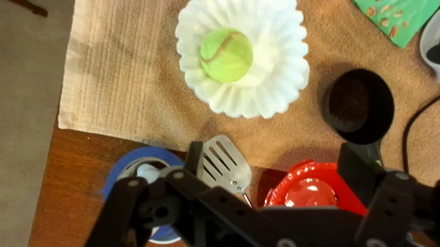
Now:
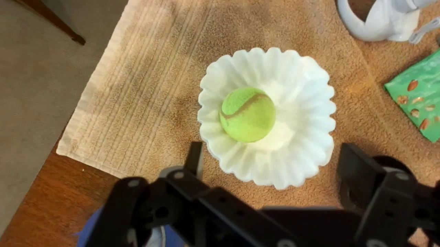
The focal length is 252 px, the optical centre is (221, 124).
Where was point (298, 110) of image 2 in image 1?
[273, 41]
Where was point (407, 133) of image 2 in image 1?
[378, 44]
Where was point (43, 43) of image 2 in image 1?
[3, 23]
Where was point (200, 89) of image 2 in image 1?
[177, 39]
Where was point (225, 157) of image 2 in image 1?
[214, 99]
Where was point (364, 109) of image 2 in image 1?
[336, 28]
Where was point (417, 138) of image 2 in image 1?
[388, 46]
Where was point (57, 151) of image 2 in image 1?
[59, 126]
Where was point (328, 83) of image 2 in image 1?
[297, 8]
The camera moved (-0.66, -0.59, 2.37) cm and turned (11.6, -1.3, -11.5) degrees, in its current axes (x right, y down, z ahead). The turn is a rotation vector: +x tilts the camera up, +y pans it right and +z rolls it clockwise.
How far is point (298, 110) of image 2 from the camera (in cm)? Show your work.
Same point in image 1: (273, 41)
Lens distortion: small
Corrected for the turn = (273, 41) rotated by (-11.6, 1.3, 11.5) degrees = (287, 106)
Shift in x = 287 - 298 = -11 px
Pixels from centre = 287 - 221 = 66 px
Depth = (focal length * move right - pixels from centre * move ahead) / shift = (252 * (-0.66) - 66 * 2.37) / (-11) = (-166.32 - 156.42) / (-11) = -322.74 / (-11) = 29.3 cm
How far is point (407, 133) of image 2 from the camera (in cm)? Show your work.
Same point in image 1: (378, 44)
Lens distortion: small
Corrected for the turn = (378, 44) rotated by (-11.6, 1.3, 11.5) degrees = (389, 129)
Shift in x = 389 - 407 = -18 px
Pixels from centre = 389 - 221 = 168 px
Depth = (focal length * move right - pixels from centre * move ahead) / shift = (252 * (-0.66) - 168 * 2.37) / (-18) = (-166.32 - 398.16) / (-18) = -564.48 / (-18) = 31.4 cm
